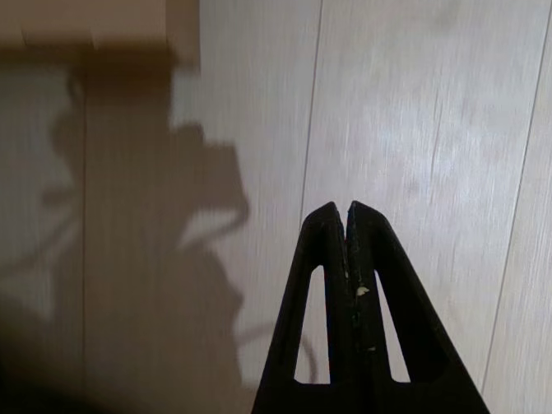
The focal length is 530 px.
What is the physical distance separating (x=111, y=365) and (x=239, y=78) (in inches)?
12.39

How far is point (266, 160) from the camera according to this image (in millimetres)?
492

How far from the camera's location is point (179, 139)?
0.491 metres

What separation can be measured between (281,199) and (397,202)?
109 millimetres

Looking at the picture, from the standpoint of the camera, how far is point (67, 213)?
509 mm

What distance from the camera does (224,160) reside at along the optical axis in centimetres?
49.3

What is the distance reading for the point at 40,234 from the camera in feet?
1.690

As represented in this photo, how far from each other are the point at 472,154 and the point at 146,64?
0.301 meters

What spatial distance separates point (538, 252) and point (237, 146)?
0.306m

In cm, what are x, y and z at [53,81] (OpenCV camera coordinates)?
(-19.6, -11.0, 48.2)

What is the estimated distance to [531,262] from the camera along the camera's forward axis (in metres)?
0.501

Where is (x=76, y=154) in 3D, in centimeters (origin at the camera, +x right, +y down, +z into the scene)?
(-18.3, -4.8, 49.7)

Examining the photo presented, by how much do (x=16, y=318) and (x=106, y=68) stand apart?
26.4 centimetres

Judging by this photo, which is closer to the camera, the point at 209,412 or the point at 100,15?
the point at 100,15

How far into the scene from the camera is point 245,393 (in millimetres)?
541

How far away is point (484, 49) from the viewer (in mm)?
464

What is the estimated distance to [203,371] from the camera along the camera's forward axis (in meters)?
0.540

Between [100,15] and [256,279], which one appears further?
[256,279]

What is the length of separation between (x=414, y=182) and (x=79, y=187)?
0.312 meters

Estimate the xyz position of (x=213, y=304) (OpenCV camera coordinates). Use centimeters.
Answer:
(-6.2, 9.8, 52.5)
